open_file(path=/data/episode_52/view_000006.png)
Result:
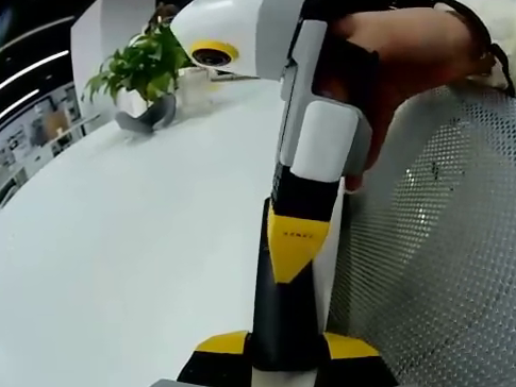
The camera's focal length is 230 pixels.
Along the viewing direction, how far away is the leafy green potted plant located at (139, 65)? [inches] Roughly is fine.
Approx. 19 in

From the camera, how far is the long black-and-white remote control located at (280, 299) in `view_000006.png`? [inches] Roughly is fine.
Approx. 4 in

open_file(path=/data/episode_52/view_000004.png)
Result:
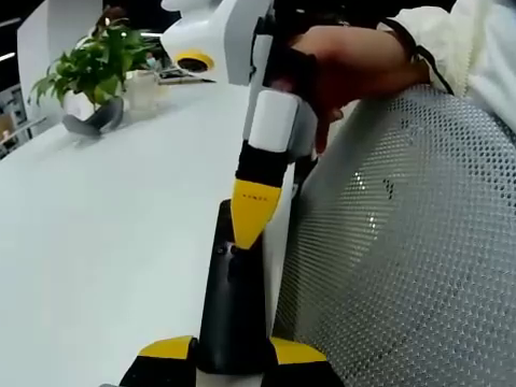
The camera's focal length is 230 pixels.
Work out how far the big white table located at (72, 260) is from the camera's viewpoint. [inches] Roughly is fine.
Approx. 6 in

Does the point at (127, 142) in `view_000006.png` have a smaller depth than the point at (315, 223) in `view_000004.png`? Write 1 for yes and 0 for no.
0

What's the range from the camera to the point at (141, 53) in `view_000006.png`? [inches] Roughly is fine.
Approx. 18 in

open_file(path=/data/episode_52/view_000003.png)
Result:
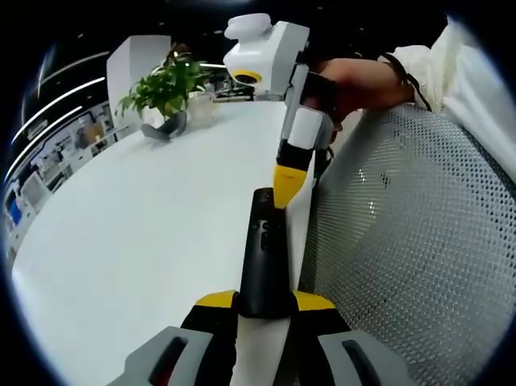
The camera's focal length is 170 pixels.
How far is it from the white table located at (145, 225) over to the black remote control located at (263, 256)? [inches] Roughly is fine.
Approx. 7 in

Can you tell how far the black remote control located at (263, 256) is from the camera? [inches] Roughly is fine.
Approx. 5 in

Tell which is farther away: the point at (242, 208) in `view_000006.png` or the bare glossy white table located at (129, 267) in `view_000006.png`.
The point at (242, 208) in `view_000006.png`

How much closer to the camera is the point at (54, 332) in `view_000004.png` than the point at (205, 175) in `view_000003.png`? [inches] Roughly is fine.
7 in

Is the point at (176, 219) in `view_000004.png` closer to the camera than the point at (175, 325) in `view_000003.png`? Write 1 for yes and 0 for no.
0

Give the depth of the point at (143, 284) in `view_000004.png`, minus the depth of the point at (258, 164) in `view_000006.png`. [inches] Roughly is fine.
-6 in

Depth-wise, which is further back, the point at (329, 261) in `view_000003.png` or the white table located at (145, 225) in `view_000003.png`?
The white table located at (145, 225) in `view_000003.png`

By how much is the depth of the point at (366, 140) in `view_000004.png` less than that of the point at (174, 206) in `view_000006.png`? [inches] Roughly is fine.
3 in

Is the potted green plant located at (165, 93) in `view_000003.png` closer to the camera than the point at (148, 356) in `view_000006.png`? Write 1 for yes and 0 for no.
0

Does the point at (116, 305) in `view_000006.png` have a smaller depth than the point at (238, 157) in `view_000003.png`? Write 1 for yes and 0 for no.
1

